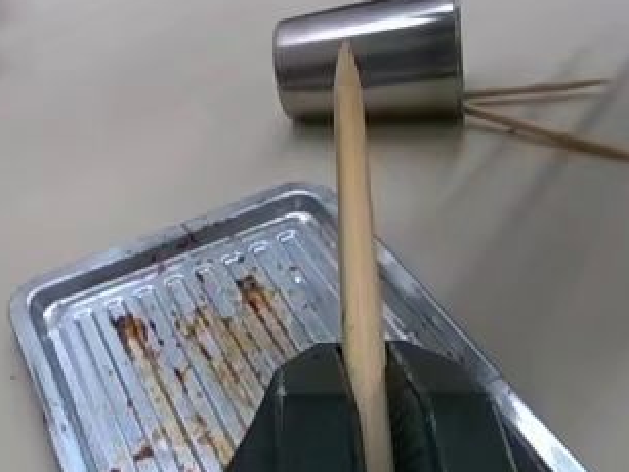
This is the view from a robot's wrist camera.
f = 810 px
<question>which one closer to camera, the skewer located at 357,278 or point 556,331?</question>
<answer>the skewer located at 357,278</answer>
<question>At what distance from the camera does point 476,360 appear, in inches? Roughly is fine. Write numbers in words.</question>
<answer>ten inches</answer>
<question>Point 144,218 is how far from the camera, in inches? Roughly is fine. Write numbers in words.</question>
<answer>fourteen inches</answer>
<question>Depth reading at point 439,265, in inches? Roughly is fine. Write numbers in words.</question>
<answer>twelve inches</answer>
<question>So how far away from us is point 216,411 in this picture, in inches? Roughly is fine. Write numbers in words.</question>
<answer>ten inches</answer>
<question>Estimate how far from the lens point 80,249 is. (in inches) Roughly is fine. Write numbers in words.</question>
<answer>thirteen inches</answer>
<question>depth from camera for point 324,48
(in inches) Roughly is fine. Write numbers in words.</question>
<answer>fourteen inches</answer>
<question>Measure how far point 556,331 and the skewer located at 357,278 are from each other. (in inches) Roughly is fine. Write numbers in words.</question>
<answer>seven inches</answer>
